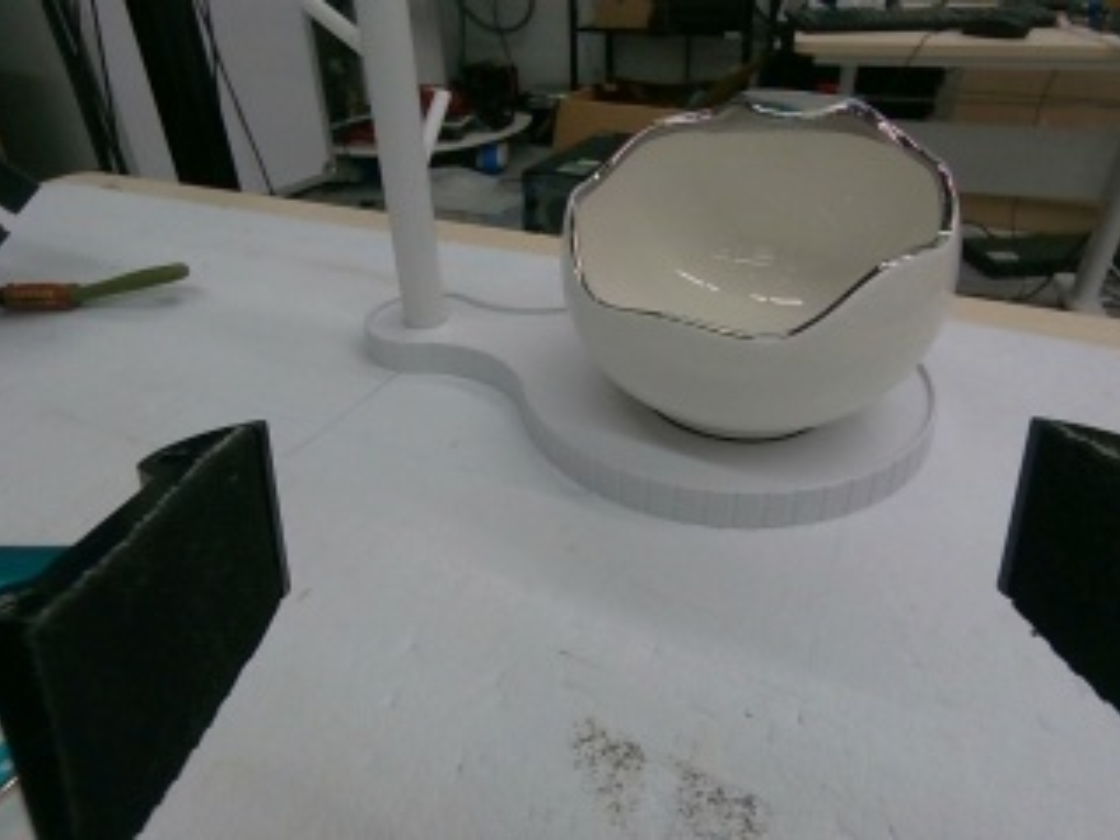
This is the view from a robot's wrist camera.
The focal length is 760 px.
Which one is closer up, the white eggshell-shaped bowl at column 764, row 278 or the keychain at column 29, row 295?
the white eggshell-shaped bowl
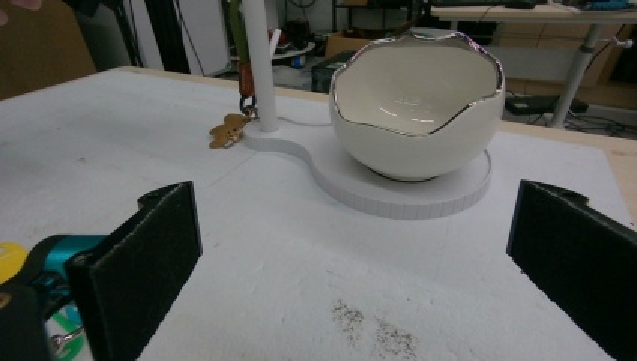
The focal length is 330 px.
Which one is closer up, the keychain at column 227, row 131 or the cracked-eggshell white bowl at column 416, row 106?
the cracked-eggshell white bowl
